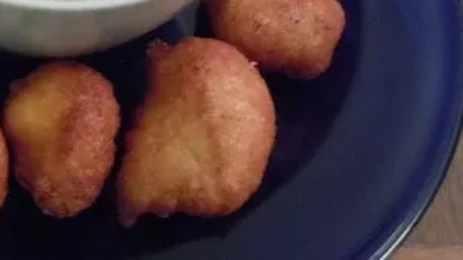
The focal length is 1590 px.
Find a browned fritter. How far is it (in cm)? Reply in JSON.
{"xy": [197, 133], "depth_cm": 46.0}
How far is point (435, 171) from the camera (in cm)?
46.6
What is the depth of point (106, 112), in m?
0.46
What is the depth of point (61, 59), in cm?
48.0
